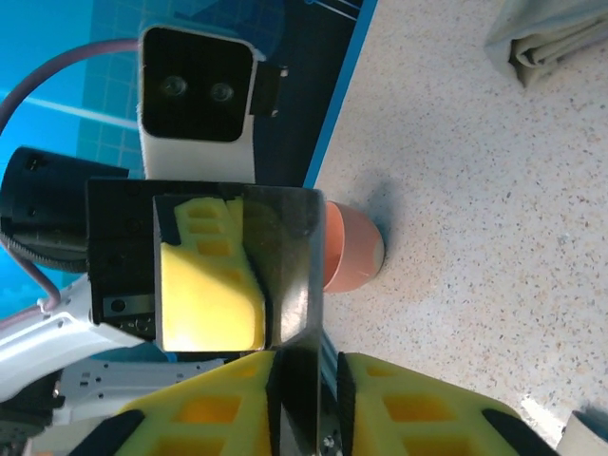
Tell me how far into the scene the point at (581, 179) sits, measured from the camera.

279 mm.

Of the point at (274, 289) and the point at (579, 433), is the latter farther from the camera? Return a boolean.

True

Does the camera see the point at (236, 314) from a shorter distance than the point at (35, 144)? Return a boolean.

True

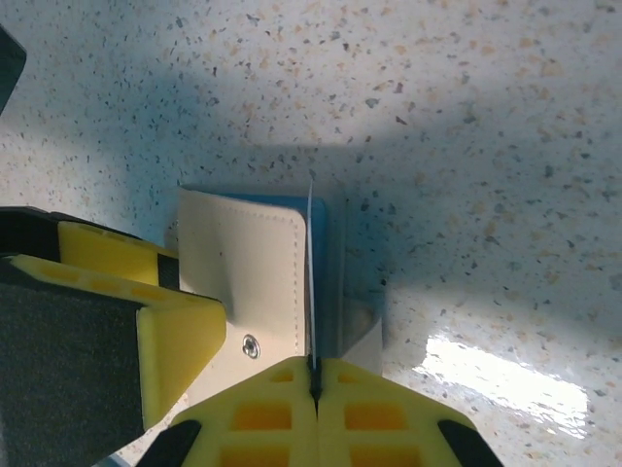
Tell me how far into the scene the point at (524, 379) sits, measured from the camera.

116 mm.

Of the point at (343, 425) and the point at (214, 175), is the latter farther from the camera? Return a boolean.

True

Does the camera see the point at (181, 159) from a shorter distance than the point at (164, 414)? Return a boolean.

False

